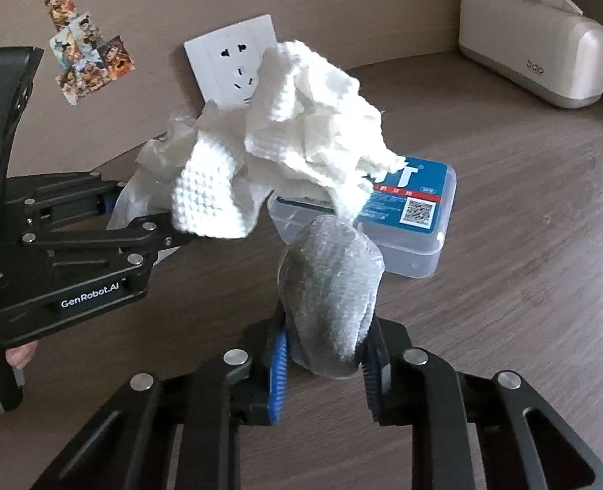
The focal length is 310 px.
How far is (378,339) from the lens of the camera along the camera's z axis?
87mm

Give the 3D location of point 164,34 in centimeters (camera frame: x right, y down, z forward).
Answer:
(-13.2, -19.1, 21.7)

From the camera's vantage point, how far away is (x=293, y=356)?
0.103m

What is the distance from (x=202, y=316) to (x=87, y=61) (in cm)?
26.9

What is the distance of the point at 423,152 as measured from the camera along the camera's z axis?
0.621ft

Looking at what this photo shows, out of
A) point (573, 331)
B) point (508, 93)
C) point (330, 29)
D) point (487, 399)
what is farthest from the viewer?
point (330, 29)

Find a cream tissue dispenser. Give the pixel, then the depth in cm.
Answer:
(534, 49), 18.0 cm

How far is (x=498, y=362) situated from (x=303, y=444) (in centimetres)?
8.7

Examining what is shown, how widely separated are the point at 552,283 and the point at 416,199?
85 mm

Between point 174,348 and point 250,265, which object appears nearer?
point 174,348

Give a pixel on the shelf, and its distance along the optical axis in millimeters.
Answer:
[554,271], 118 millimeters

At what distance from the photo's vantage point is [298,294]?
0.093 meters

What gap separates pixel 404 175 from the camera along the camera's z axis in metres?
0.136

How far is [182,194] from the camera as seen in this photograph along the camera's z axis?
0.444ft

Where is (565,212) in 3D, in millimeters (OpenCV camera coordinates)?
(158, -16, 135)

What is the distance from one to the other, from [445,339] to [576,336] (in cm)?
6.9

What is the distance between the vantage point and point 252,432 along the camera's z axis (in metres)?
0.111

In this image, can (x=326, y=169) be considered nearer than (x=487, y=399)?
No

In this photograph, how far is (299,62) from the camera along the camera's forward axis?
0.100 metres

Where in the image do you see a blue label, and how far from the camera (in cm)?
(407,216), 12.3 cm
